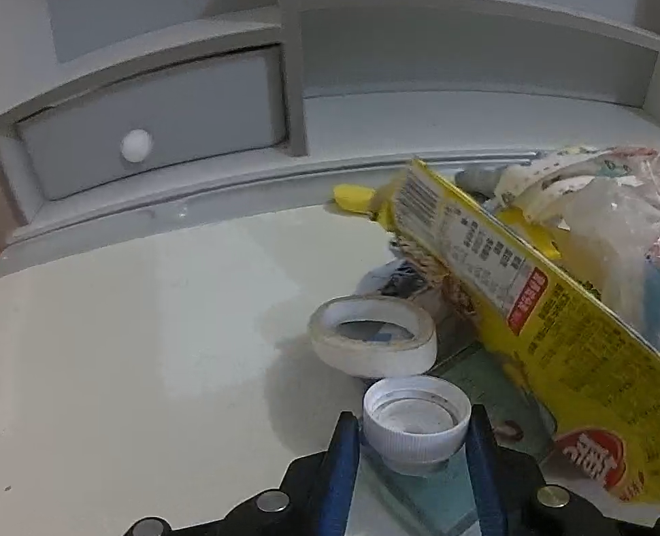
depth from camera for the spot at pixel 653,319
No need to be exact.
Approximately 11 centimeters.
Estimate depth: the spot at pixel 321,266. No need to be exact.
Approximately 22 centimeters.
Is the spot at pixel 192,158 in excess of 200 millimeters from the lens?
Yes.
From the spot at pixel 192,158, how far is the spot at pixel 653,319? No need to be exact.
Approximately 31 centimeters.
